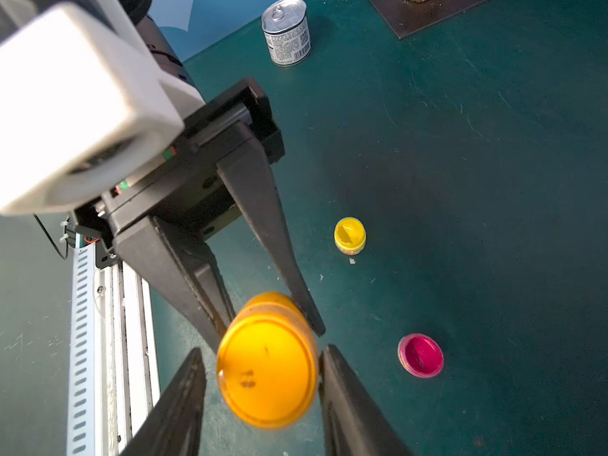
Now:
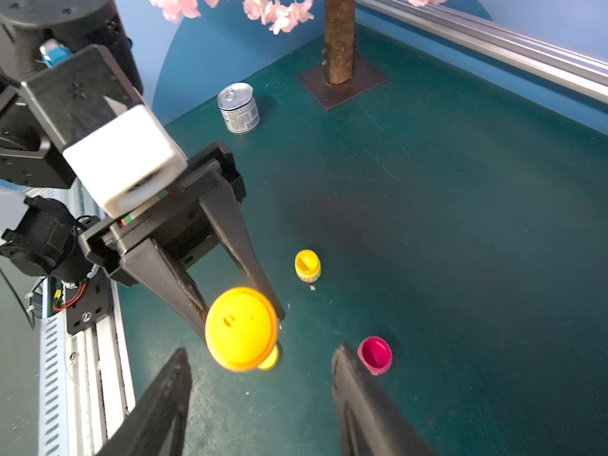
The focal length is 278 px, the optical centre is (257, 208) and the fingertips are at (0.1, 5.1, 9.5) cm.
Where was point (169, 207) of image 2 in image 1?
[175, 174]
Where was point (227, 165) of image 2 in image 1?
[260, 114]
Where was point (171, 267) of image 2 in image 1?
[176, 258]
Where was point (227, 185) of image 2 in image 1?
[257, 146]
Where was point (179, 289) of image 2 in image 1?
[186, 287]
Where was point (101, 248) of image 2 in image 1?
[94, 219]
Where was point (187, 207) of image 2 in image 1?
[201, 175]
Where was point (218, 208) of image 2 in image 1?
[242, 179]
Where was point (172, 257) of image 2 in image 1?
[185, 233]
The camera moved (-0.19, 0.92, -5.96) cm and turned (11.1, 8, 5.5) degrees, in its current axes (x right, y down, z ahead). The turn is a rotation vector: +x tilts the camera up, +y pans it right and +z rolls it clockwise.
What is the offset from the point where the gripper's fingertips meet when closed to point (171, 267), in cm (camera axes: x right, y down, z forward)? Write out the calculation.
Same point in image 1: (176, 258)
Lens distortion: small
With the camera's turn undone = (176, 258) rotated by (-11.1, -8, -5.5) degrees = (134, 331)
Shift in y = 331 - 267 = 64 px
Pixels from centre = 331 - 208 = 123 px
Depth = (focal length × move down - pixels from centre × move ahead) / shift = (278 × 0.92 - 123 × (-5.96)) / 64 = (255.76 - (-733.08)) / 64 = 988.84 / 64 = 15.5 cm
Right of the camera ≈ -4.8 cm
Down from the camera ≈ 3.1 cm
Offset = (right, down, depth) - fingertips = (-4.8, 3.1, 15.5) - (0.1, 5.1, 9.5) = (-4.9, -2.0, 6.0) cm
Between the fingers? no
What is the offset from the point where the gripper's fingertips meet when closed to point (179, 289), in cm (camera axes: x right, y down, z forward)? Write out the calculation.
Same point in image 1: (186, 287)
Lens distortion: small
With the camera's turn undone = (186, 287) rotated by (-11.1, -8, -5.5) degrees = (147, 365)
Shift in y = 365 - 289 = 76 px
Pixels from centre = 365 - 208 = 157 px
Depth = (focal length × move down - pixels from centre × move ahead) / shift = (278 × 0.92 - 157 × (-5.96)) / 76 = (255.76 - (-935.72)) / 76 = 1191.48 / 76 = 15.7 cm
Right of the camera ≈ -4.4 cm
Down from the camera ≈ 4.3 cm
Offset = (right, down, depth) - fingertips = (-4.4, 4.3, 15.7) - (0.1, 5.1, 9.5) = (-4.5, -0.8, 6.2) cm
Between the fingers? no
